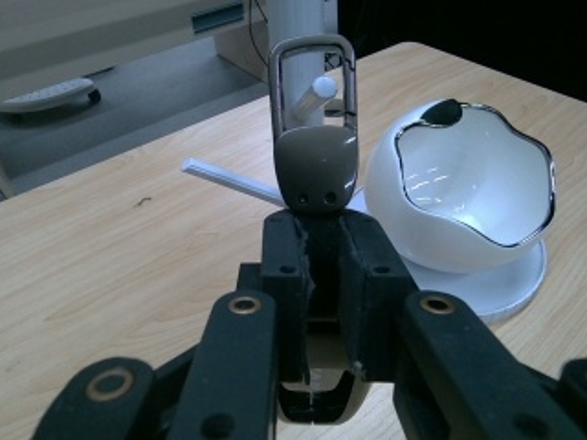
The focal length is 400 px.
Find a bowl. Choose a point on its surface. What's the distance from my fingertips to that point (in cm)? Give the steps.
Where the fingertips would meet: pixel (313, 242), depth ≈ 11.2 cm
Bowl: pixel (459, 180), depth ≈ 34.0 cm
Ahead = object depth - fingertip depth = 34.0 - 11.2 = 22.8 cm
Right of the fingertips ≈ 14.7 cm
Down from the fingertips ≈ -4.0 cm
Total distance = sqrt(ahead^2 + right^2 + down^2) = sqrt(22.8^2 + 14.7^2 + (-4.0)^2) = 27.4 cm
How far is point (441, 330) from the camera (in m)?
0.064
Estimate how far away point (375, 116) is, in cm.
49.8
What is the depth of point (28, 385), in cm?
27.3
